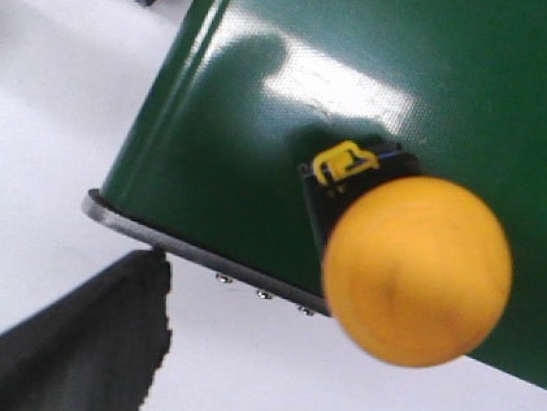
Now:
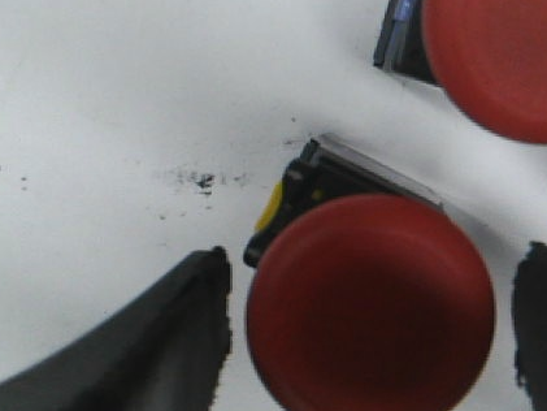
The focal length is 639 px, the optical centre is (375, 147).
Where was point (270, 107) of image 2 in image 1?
out of view
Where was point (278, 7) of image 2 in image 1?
out of view
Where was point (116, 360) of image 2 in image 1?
on the gripper
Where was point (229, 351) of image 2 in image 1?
on the gripper
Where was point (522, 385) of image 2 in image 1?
on the gripper
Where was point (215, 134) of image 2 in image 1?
out of view
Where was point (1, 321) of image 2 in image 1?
out of view
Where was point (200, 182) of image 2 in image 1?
out of view
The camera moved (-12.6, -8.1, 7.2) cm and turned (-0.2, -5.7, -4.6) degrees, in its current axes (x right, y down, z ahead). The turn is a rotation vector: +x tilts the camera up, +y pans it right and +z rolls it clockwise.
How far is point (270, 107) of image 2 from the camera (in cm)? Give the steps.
Same point in image 1: out of view, so can't triangulate
Depth by eye ≈ 16.6 cm
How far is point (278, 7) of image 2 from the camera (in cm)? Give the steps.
Same point in image 1: out of view, so can't triangulate
Depth by eye ≈ 16.3 cm
